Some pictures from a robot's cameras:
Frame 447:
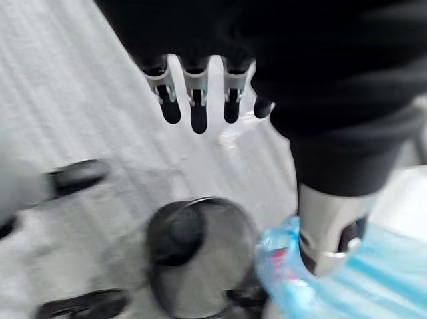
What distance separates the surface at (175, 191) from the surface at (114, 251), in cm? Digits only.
22.1
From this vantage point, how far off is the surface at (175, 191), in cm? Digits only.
61.0
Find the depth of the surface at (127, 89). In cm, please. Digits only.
58.0
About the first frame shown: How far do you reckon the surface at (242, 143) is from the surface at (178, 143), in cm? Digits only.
23.7
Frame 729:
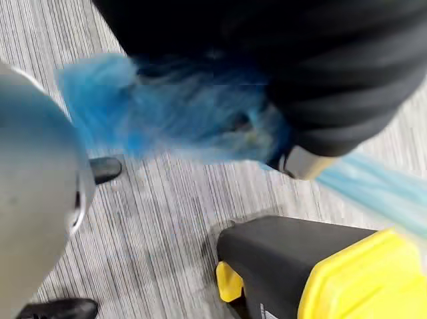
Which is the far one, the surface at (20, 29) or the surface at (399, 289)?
surface at (20, 29)
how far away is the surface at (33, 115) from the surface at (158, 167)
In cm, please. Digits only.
49.9
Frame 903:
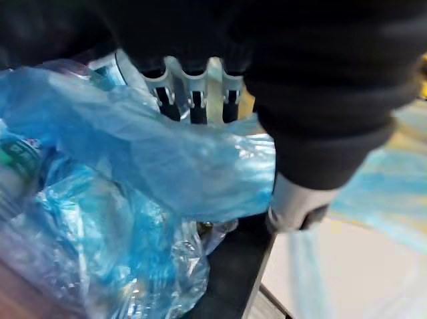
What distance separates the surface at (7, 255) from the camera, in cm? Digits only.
15.6
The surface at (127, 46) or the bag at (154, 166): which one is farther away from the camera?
bag at (154, 166)
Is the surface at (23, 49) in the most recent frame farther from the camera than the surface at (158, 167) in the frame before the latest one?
No
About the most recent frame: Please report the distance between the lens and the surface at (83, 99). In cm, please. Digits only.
12.4
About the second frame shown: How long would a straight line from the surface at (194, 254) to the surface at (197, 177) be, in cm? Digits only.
24.2
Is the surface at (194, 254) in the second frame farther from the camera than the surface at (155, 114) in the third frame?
Yes
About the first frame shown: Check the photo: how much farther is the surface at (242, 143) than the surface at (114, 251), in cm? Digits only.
21.1
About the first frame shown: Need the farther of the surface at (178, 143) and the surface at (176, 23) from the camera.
surface at (178, 143)
